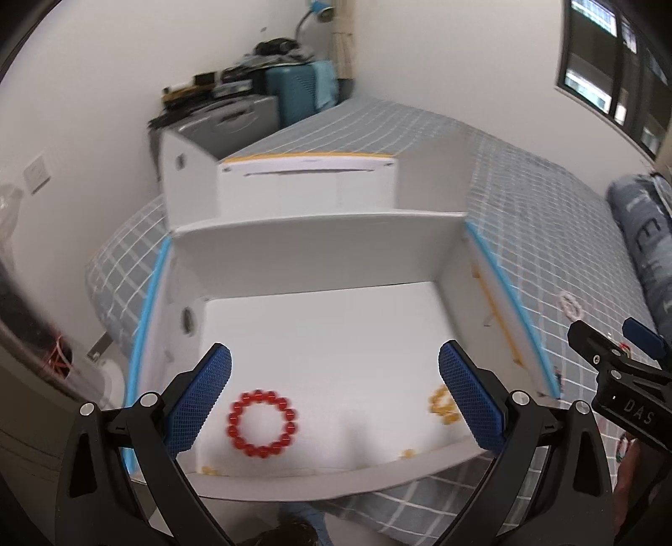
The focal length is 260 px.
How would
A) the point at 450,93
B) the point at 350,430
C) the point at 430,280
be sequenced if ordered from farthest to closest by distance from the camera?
the point at 450,93 → the point at 430,280 → the point at 350,430

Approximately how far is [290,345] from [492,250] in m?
0.409

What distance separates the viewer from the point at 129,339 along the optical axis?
285mm

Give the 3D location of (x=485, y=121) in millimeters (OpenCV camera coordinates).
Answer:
(691, -706, 876)

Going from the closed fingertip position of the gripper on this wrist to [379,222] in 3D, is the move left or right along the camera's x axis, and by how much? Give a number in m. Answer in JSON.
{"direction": "right", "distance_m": 0.047}

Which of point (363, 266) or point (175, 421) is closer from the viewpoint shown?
point (175, 421)

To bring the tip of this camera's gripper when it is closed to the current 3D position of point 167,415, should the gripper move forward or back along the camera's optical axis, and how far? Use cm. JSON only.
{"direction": "back", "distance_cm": 7.3}

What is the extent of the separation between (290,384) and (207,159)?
35.7 centimetres

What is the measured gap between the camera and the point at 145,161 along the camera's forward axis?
67.9 cm

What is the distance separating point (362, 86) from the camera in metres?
1.066

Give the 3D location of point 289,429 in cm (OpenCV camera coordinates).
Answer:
(-4.4, 15.2, 22.2)

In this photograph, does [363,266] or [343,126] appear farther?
[343,126]

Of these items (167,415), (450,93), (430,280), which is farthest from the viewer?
(450,93)

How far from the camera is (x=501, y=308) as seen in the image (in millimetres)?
220

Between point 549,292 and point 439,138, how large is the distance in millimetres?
355

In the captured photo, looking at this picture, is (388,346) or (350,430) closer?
(350,430)

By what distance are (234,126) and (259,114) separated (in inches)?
4.99

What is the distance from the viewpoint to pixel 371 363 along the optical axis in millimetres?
279

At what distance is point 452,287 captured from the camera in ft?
1.041

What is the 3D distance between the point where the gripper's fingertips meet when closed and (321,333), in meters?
0.174

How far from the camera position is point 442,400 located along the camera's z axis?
0.249 m

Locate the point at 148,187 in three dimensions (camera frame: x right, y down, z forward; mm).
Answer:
(-691, -331, 740)

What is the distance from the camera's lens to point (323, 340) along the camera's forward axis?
294mm

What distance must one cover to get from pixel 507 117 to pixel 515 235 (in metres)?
0.782

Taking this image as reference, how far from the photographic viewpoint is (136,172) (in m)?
0.667

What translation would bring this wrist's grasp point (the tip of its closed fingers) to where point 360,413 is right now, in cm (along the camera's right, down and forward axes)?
(2.8, 10.8, 11.1)

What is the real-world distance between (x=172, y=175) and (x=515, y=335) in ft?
1.298
